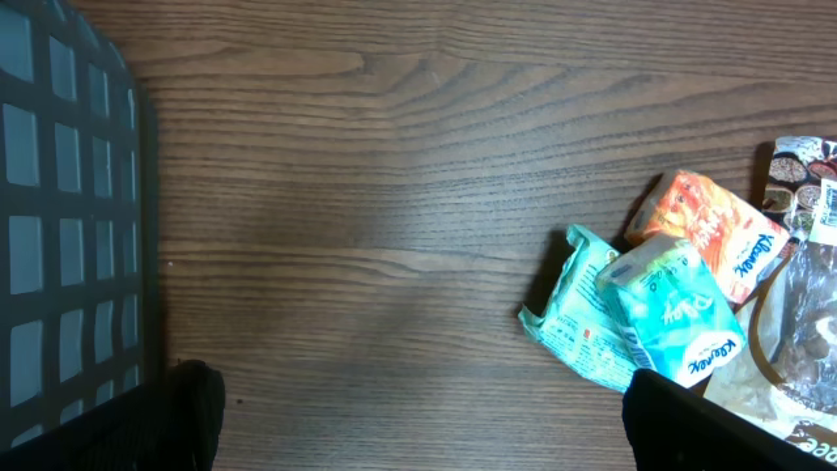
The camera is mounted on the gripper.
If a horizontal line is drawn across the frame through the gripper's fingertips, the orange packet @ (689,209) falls above it.
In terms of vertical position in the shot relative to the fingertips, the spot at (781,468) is further down.
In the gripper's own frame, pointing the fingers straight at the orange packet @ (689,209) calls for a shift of 16.1 centimetres to the right and 2.4 centimetres down.
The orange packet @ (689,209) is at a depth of 25.1 centimetres.
